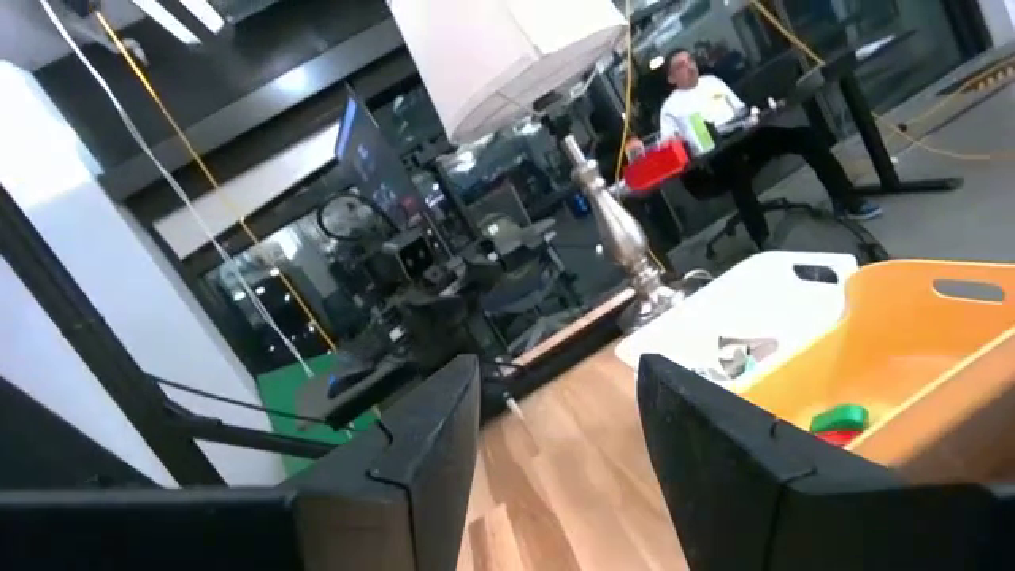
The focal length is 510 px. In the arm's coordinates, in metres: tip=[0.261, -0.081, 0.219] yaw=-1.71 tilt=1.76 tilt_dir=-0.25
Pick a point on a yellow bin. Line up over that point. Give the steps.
Yellow bin: at (914, 359)
Going straight down, the gripper lands: below the picture
Error right in the picture ≈ 0.214 m
Error up in the picture ≈ 0.268 m
Picture right, in the arm's axes = (cos(yaw), sin(yaw)) = (cos(-1.71), sin(-1.71)) = (-0.139, -0.990)
Picture up, in the arm's axes = (-sin(yaw), cos(yaw)) = (0.990, -0.139)
Move = error right * picture right + error up * picture up = 0.214 * (-0.139, -0.990) + 0.268 * (0.990, -0.139) = (0.236, -0.249) m
New position = tip + move = (0.261, -0.081) + (0.236, -0.249) = (0.497, -0.330) m
Distance to move = sqrt(0.236^2 + (-0.249)^2) = 0.343 m
Lined up before the move (within 0.02 m)? 0.343 >= 0.02, so no
